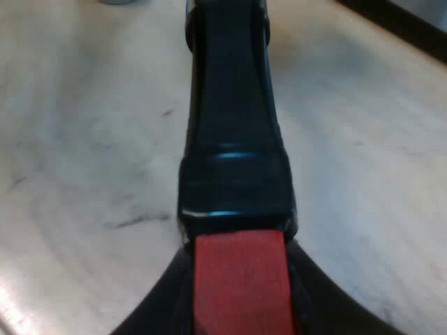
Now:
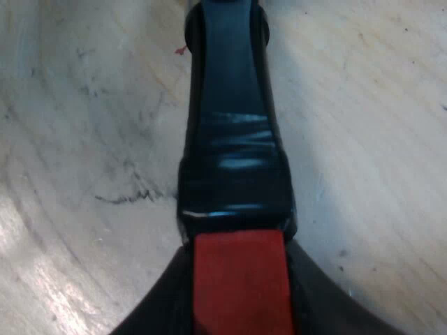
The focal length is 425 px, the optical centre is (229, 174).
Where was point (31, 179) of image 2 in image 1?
[51, 211]
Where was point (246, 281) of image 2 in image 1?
moved
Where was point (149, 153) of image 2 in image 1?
[143, 189]
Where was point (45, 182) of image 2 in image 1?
[62, 213]
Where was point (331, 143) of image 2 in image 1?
hidden
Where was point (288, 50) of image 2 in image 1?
hidden
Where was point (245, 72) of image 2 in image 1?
moved
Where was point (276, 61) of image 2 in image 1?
hidden
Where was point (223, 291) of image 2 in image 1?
moved
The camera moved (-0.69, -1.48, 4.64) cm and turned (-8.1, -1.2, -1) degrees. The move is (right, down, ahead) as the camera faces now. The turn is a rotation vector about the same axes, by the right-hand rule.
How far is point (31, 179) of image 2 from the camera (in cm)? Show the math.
Same point in image 1: (51, 211)
Lens distortion: small
Corrected for the turn = (51, 211) rotated by (8.1, 1.2, 1) degrees = (62, 148)
Shift in x = 62 − 31 = 31 px
Pixels from centre = 62 − 229 = -167 px
Depth = (focal length × move right − pixels from centre × move ahead) ÷ shift = (425 × (-0.69) − (-167) × 4.64) ÷ 31 = (-293.25 − (-774.88)) ÷ 31 = 481.63 ÷ 31 = 15.5 cm
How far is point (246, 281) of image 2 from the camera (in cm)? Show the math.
Same point in image 1: it moved, so can't triangulate
Estimated depth ≈ 8.6 cm
